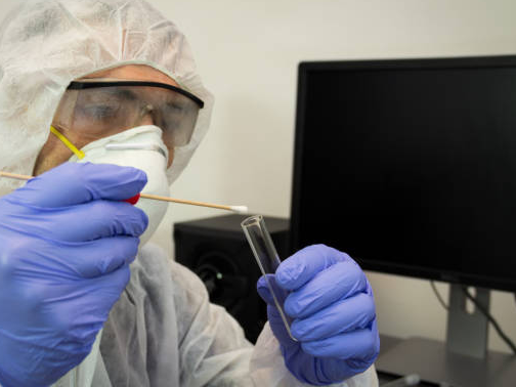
Input: Tell me how far into the scene the spot at pixel (x=501, y=206) sits, measured from the camera. [cm] Number only.
Output: 78.2
Input: Tell me how far into the scene the goggles lens sits, measured from the camera. [cm] Number only.
Output: 66.9
Input: Tell me how far into the scene the cotton swab at (x=149, y=196) sits, measured from the camera. [cm] Number only.
Output: 57.4
Input: Tell me how far into the scene the blue nitrile glove at (x=324, y=315) sits, measured from the camera. [cm] Number only.
Output: 62.5
Input: Tell me how far into the scene the glass test tube at (x=266, y=261) sits, measured from the camera. [cm] Number only.
Output: 63.3
